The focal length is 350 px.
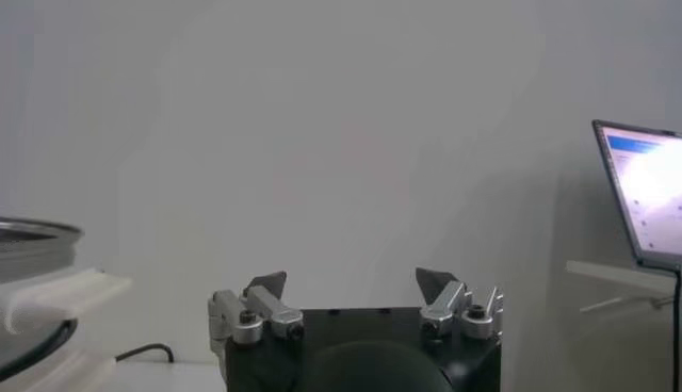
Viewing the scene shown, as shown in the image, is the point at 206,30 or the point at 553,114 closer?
the point at 206,30

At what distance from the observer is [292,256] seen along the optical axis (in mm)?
565

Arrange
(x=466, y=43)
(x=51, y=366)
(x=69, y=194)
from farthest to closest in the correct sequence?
(x=466, y=43), (x=69, y=194), (x=51, y=366)

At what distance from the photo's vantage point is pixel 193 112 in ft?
1.782

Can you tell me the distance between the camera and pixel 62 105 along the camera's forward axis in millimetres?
521

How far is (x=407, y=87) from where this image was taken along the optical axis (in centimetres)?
59.1

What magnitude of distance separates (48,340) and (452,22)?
2.190 feet

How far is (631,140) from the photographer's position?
58.2 cm

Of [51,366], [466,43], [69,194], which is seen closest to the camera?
[51,366]

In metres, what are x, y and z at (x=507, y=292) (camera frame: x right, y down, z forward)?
(0.290, 0.159, 0.618)

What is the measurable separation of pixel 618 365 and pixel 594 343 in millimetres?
64

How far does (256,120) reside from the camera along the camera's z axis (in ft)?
1.825

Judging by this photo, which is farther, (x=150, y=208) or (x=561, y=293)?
(x=561, y=293)

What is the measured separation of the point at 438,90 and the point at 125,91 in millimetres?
501

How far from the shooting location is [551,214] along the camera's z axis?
0.631m

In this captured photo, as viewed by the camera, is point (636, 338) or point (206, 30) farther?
point (636, 338)

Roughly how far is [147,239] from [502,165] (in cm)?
60.0

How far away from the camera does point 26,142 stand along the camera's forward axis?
518 mm

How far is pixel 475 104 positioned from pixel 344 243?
332mm

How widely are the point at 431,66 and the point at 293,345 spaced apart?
22.26 inches

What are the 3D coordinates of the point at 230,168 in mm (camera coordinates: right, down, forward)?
(-178, -53, 552)

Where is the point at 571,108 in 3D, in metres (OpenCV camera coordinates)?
(0.420, -0.174, 0.640)

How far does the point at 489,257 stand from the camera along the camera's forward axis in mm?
613
